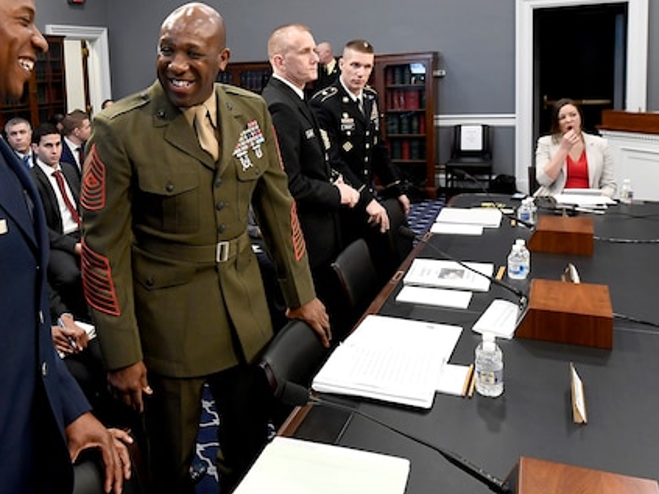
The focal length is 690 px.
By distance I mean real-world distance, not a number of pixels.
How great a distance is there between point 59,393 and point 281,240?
90 cm

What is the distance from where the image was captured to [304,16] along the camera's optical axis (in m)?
8.53

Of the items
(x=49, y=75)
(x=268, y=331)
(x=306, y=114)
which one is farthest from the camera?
(x=49, y=75)

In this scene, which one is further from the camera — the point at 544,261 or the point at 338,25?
the point at 338,25

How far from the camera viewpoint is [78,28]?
28.8 feet

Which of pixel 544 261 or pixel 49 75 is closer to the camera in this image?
pixel 544 261

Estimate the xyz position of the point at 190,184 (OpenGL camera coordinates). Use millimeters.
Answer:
(-356, 160, -1740)

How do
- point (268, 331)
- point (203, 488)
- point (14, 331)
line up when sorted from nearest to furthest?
point (14, 331), point (268, 331), point (203, 488)

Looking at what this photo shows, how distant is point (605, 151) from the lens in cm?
430

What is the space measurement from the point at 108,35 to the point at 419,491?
9.43m

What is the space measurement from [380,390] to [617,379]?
0.57m

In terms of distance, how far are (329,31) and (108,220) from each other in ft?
23.8

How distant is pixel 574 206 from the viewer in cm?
372

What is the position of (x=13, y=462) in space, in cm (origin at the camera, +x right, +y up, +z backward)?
(-50, -34, -106)

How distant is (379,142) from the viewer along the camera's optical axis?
3978mm

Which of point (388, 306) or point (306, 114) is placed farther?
point (306, 114)

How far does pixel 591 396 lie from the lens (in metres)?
1.55

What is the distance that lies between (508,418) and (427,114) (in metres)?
6.87

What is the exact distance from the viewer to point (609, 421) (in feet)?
4.73

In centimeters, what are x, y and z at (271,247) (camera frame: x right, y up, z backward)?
(-17, 0, -203)

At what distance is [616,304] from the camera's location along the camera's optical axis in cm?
216

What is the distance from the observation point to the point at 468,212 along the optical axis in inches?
138

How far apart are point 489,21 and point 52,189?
564 cm
